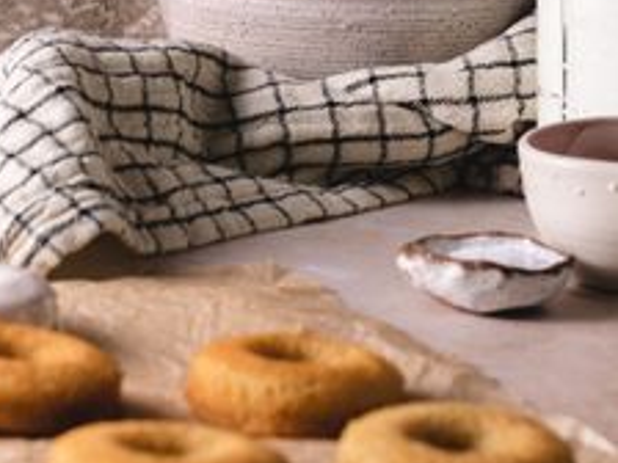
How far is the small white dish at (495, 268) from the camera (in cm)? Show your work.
Edges: (398, 268), (573, 268)
Physical span ≈ 6.8 cm
Apparent span = 573 - 398 = 175 px
Focal length ≈ 3140 px
Depth = focal length * physical span / apparent span = 3140 * 6.8 / 175 = 122.0 cm
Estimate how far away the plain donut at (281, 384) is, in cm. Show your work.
Edges: (185, 384), (405, 384)
Physical span ≈ 7.5 cm
Apparent span = 405 - 185 = 220 px
Depth = focal length * physical span / apparent span = 3140 * 7.5 / 220 = 107.0 cm
